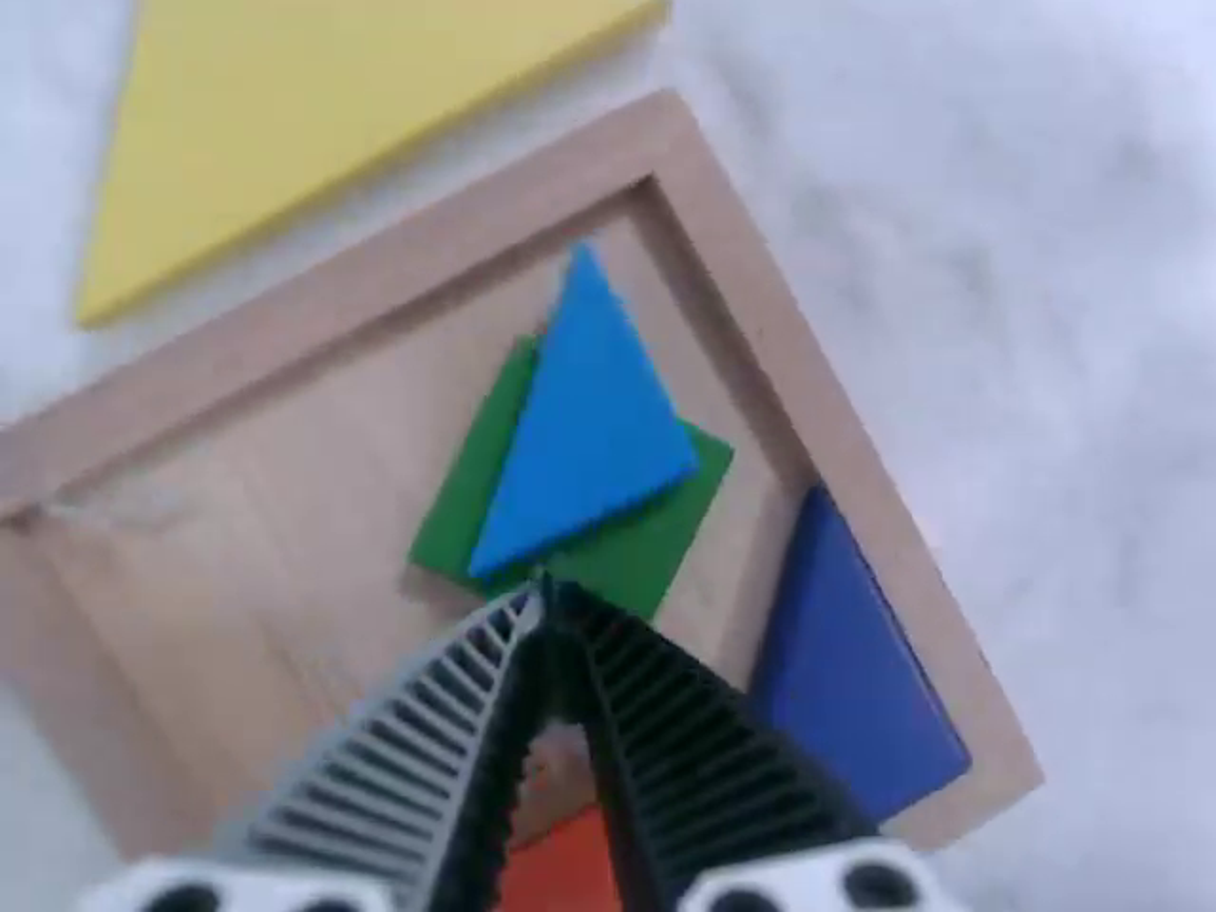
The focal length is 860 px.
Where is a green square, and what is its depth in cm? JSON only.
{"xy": [627, 559], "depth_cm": 12.6}
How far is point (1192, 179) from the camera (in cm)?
14.2
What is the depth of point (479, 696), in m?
0.098
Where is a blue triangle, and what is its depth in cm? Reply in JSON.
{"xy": [601, 441], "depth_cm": 12.1}
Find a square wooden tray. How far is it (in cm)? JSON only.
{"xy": [213, 512], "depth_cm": 12.2}
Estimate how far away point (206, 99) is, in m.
0.116
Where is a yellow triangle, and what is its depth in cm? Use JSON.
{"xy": [259, 103], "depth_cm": 11.6}
